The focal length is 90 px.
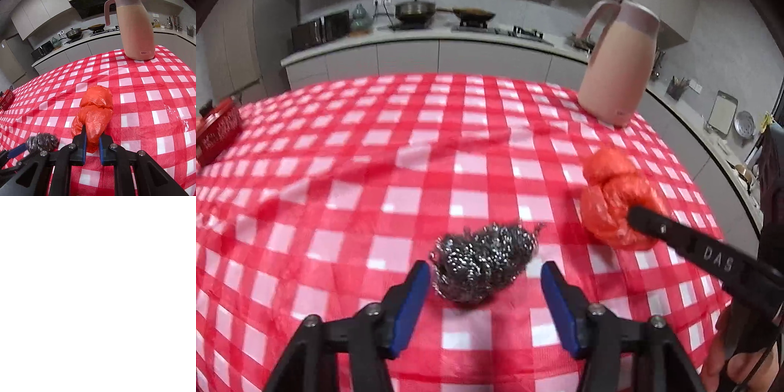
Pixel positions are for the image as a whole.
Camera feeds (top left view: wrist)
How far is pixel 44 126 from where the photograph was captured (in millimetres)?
214

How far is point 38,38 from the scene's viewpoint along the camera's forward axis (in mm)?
1574

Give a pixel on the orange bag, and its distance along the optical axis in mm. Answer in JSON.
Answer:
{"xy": [96, 108], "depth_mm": 115}

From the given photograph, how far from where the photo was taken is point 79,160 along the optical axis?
0.059 metres

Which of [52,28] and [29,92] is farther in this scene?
[52,28]

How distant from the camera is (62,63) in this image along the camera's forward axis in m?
1.589

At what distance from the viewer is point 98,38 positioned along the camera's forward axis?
1.248 meters

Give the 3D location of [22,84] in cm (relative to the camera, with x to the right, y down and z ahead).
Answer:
(-185.1, -36.5, 170.3)

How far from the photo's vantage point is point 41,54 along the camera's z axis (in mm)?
1540

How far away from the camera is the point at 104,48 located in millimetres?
1358

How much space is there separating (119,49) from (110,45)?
108.1cm

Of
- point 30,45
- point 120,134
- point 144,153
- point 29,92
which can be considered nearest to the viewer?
point 144,153

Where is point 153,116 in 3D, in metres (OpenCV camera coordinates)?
(0.107, 0.032, 0.152)

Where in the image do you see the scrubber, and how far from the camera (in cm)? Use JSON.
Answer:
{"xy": [42, 142], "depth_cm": 13.7}

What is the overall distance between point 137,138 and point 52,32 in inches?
91.86

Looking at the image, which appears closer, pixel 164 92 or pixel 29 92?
pixel 164 92

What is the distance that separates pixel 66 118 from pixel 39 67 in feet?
6.534

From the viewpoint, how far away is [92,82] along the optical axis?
0.886 feet

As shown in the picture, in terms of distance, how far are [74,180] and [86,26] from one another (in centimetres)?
213.0
